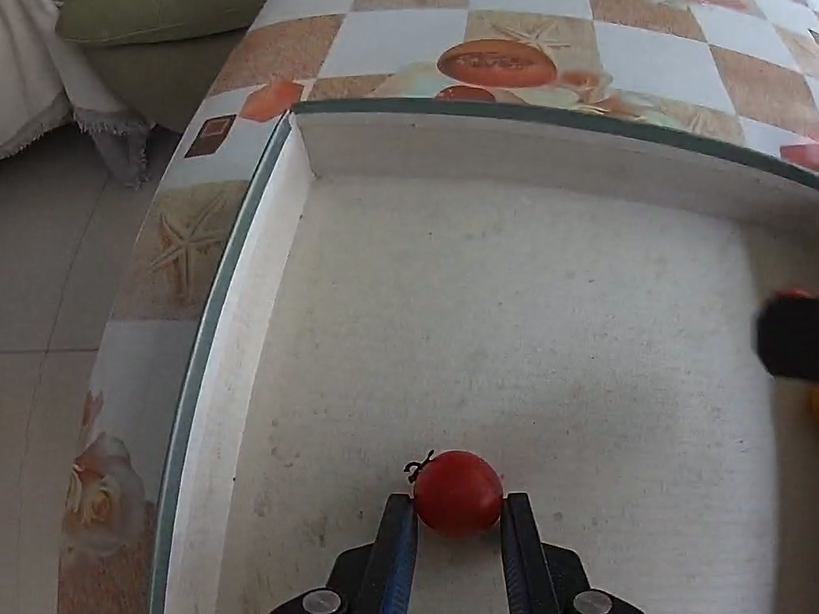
Query: With the gripper opened to 0.044m, will the red cherry tomato at (457, 494) fit between the fingers?
Result: yes
Query: How far away from the viewer does the red cherry tomato at (457, 494) sit? Report lengths in metres.
Result: 0.113m
Query: Tell me the distance from the viewpoint to the white tray at (535, 155). Report lengths in metres.
Result: 0.152m
